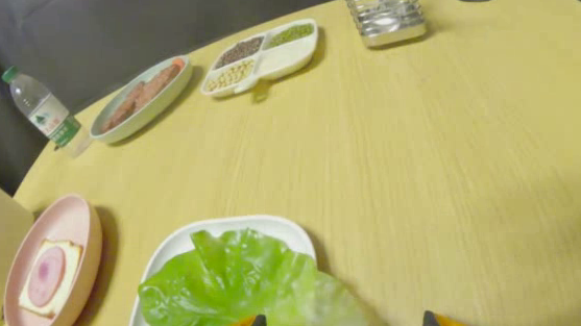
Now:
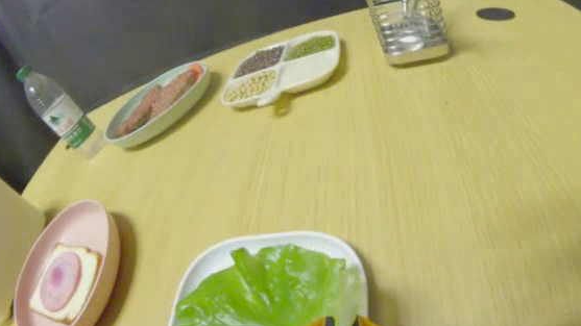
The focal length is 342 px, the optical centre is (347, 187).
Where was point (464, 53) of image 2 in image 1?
[442, 33]
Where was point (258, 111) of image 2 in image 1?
[236, 99]
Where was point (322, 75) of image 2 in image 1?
[300, 60]
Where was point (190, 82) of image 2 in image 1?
[172, 76]
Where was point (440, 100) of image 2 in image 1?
[418, 80]
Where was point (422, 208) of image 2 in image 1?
[398, 186]
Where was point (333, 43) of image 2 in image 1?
[311, 30]
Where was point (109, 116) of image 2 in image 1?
[94, 114]
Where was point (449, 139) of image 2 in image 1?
[426, 116]
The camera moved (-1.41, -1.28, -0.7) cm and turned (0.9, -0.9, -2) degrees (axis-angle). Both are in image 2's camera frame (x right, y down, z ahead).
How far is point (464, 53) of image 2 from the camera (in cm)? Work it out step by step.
Match in image 1: (442, 33)
Lens distortion: too large to triangulate
Estimated depth ~ 35.6 cm
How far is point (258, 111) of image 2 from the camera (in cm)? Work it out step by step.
Match in image 1: (236, 99)
Lens distortion: too large to triangulate
Estimated depth ~ 39.3 cm
